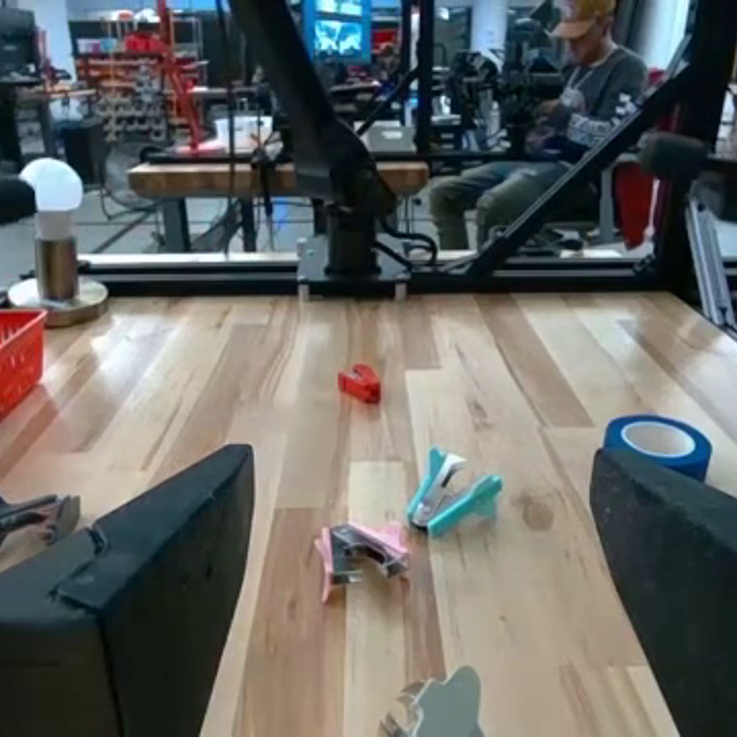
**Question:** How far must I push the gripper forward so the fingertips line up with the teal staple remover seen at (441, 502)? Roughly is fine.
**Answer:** Around 0.24 meters to go.

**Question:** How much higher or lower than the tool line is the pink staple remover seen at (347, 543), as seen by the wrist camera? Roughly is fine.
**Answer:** About 0.15 meters down.

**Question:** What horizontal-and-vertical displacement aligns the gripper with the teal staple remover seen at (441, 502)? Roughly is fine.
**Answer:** Just 0.03 meters to the right and 0.15 meters down.

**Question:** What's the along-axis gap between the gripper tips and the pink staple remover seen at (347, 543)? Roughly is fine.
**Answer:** Around 0.20 meters to go.

